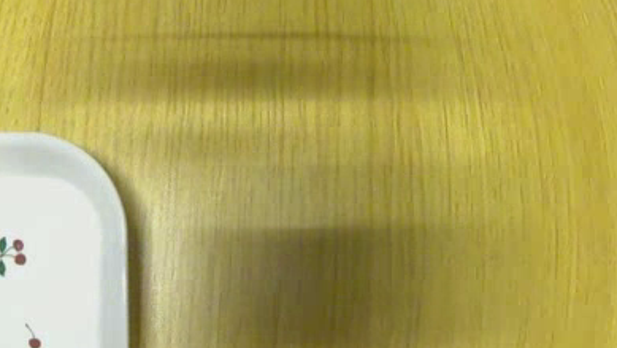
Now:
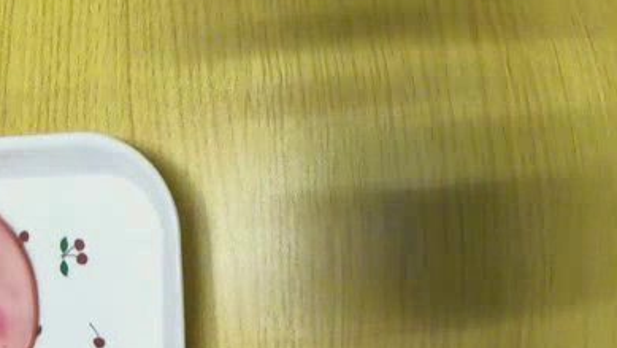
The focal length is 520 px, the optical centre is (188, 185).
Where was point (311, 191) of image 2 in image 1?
[195, 218]
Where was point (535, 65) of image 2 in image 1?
[424, 123]
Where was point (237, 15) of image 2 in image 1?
[151, 45]
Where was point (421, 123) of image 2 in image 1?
[306, 164]
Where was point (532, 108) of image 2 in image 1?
[414, 161]
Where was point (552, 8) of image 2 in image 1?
[451, 71]
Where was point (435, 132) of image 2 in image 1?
[318, 174]
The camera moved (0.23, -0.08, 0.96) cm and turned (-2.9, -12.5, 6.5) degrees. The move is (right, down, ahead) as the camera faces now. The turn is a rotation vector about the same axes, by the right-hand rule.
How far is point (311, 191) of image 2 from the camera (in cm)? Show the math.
Same point in image 1: (195, 218)
Lens distortion: small
With the camera's turn undone = (195, 218) rotated by (2.9, 12.5, -6.5) degrees = (313, 185)
Disparity in y = 185 - 191 = -6 px, too small to triangulate
Estimated depth ≈ 15.1 cm
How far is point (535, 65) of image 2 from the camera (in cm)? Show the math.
Same point in image 1: (424, 123)
Lens distortion: too large to triangulate
Estimated depth ≈ 13.8 cm
